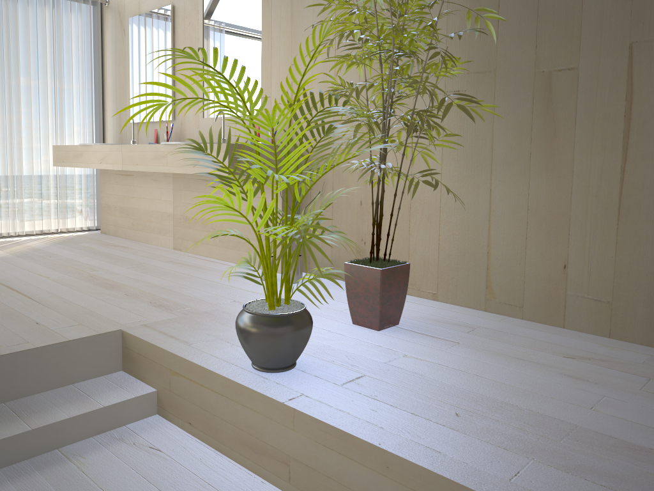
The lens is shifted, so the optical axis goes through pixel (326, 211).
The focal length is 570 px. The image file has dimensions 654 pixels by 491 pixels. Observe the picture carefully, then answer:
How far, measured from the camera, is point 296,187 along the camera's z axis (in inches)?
70.2

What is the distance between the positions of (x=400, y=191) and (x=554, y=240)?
2.71 ft

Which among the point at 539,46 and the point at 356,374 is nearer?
the point at 356,374

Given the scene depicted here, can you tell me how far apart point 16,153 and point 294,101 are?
148 inches

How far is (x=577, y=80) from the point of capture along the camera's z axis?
7.61 ft

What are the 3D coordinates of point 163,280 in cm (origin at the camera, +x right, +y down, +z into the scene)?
(-92, 39, 319)

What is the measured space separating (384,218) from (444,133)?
564 mm

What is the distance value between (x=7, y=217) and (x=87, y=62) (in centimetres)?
149

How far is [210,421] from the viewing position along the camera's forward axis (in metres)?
1.88

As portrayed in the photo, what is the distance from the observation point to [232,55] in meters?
3.87

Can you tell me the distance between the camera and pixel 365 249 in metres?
3.14

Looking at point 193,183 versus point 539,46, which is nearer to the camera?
point 539,46

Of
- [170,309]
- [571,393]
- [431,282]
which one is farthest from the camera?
[431,282]

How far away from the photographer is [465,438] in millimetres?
1435

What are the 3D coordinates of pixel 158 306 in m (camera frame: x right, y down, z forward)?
(-0.79, 0.44, 2.64)

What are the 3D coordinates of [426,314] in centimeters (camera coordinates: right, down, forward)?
(46, 47, 259)

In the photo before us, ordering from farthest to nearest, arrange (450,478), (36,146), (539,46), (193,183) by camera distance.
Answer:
(36,146)
(193,183)
(539,46)
(450,478)

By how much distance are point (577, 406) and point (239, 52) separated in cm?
302

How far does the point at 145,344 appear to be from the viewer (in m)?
2.15

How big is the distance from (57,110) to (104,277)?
2278 mm

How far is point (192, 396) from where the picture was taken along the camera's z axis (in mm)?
1947

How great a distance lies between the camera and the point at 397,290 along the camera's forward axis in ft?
7.72

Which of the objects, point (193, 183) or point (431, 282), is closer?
point (431, 282)
